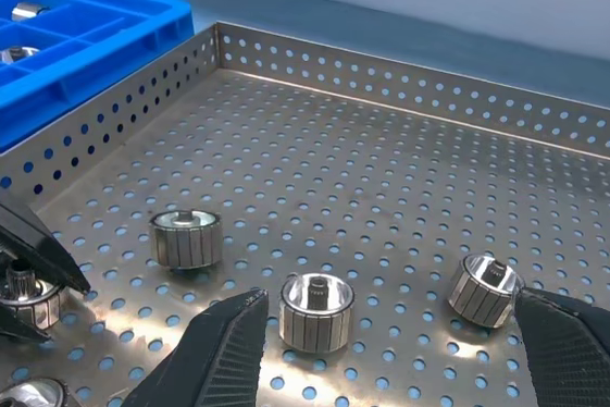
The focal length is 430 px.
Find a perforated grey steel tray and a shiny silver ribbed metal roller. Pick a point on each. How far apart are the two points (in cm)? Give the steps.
Perforated grey steel tray: pixel (361, 168), depth ≈ 35.0 cm
Shiny silver ribbed metal roller: pixel (318, 300), depth ≈ 20.9 cm
Gap in the image plane ≈ 9.7 cm
Depth gap = 35.0 - 20.9 = 14.1 cm
Distance = √(gap in the image plane² + depth gap²) = √(9.7² + 14.1²) = 17.1 cm
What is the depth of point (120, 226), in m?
0.271
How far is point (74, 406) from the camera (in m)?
0.162
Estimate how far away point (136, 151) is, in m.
0.329
